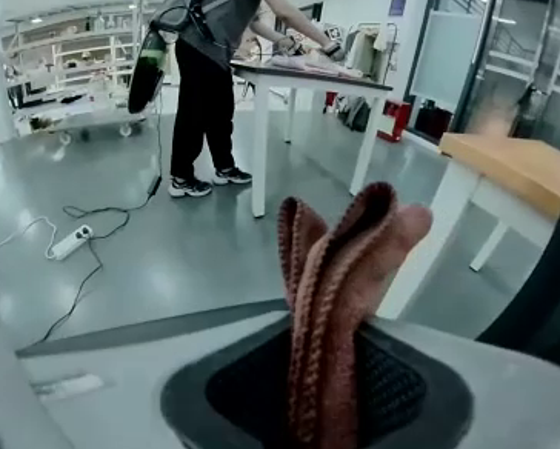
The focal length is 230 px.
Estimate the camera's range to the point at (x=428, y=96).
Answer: About 243.8 centimetres from the camera.
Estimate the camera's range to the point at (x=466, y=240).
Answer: About 118.3 centimetres from the camera.
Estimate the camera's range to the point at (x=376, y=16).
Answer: About 239.8 centimetres from the camera.
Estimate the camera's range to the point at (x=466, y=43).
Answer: About 169.9 centimetres from the camera.
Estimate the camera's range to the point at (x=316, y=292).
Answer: About 9.2 centimetres from the camera.
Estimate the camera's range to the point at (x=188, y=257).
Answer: About 104.6 centimetres from the camera.
